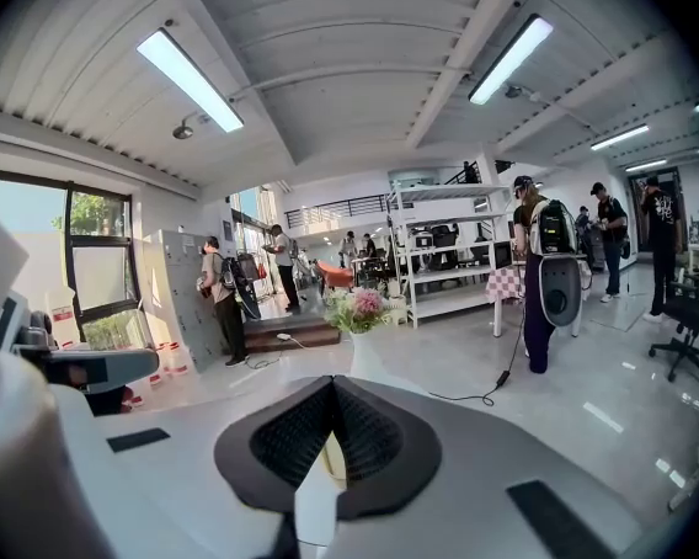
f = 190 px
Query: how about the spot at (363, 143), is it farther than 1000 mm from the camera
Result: yes
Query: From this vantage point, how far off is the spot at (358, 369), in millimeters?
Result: It's roughly 431 mm from the lens.
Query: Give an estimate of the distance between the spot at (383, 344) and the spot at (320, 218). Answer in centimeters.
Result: Roughly 496.5 cm in a straight line.
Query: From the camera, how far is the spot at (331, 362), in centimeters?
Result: About 185.4 cm.
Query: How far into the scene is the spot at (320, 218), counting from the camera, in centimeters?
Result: The spot at (320, 218) sits about 598.0 cm away.
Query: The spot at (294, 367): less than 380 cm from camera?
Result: yes
